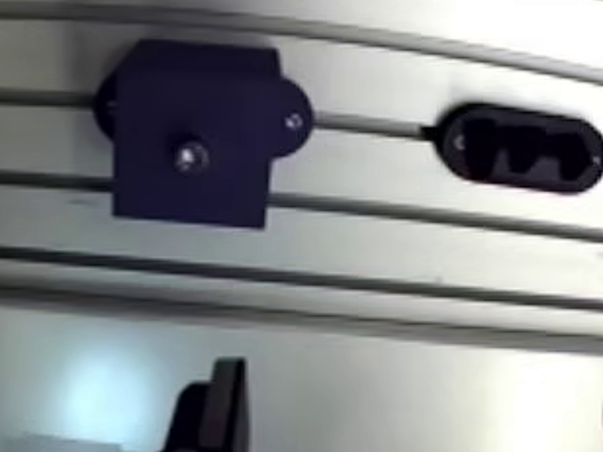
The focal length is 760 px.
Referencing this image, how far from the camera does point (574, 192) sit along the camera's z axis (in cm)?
41.4

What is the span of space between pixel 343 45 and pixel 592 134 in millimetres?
152

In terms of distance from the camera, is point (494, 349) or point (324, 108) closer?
point (324, 108)

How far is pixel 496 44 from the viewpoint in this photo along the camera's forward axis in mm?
397

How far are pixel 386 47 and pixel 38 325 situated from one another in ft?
0.876

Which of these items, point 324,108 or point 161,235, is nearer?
point 324,108

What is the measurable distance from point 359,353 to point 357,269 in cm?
5.6

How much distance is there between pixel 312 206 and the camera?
439 millimetres

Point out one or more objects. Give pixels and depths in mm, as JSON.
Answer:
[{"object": "blue block", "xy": [192, 106], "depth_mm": 336}, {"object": "black cradle", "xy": [523, 147], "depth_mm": 397}]

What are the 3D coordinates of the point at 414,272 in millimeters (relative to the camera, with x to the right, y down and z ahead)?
(69, 28, 456)

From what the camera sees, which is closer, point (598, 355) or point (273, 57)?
point (273, 57)

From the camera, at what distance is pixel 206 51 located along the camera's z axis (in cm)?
37.3

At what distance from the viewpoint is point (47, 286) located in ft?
1.478

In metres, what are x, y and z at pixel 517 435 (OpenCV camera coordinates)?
(0.154, 0.147, 0.503)

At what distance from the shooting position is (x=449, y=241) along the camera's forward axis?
44.9 centimetres

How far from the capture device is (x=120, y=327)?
45.0 centimetres

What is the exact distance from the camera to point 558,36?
396mm
